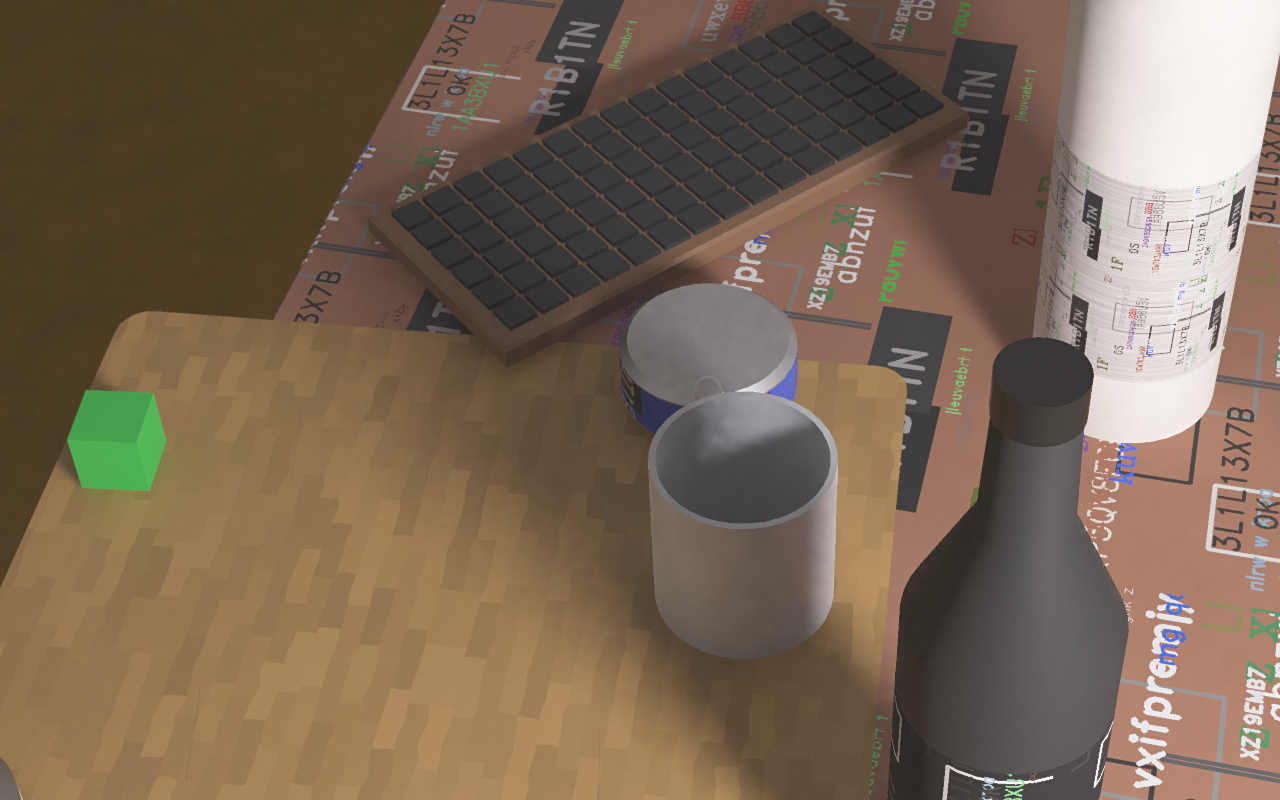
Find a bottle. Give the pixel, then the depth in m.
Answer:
(1013,612), 0.728 m

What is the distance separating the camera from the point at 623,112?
1241 mm

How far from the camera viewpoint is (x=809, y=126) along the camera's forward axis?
1226mm

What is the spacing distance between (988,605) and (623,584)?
32.0 cm

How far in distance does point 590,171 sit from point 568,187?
0.67 inches

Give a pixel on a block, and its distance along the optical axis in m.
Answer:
[117, 440], 1.057 m

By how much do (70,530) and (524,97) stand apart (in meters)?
0.375

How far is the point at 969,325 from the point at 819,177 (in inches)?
4.85

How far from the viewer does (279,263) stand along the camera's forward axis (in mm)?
2374

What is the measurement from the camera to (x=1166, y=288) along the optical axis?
100.7 cm

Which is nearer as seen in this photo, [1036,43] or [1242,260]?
[1242,260]

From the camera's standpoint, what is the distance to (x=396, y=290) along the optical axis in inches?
46.14

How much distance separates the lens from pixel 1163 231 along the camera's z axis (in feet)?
3.228

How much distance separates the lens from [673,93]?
1.251 metres

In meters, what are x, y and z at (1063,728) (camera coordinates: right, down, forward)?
(0.139, 0.108, 0.751)

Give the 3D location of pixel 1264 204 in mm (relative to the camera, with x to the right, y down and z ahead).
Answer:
(325, -102, 1193)

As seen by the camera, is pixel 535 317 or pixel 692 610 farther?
pixel 535 317

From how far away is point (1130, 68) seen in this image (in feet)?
3.058

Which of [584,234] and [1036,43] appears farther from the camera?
[1036,43]
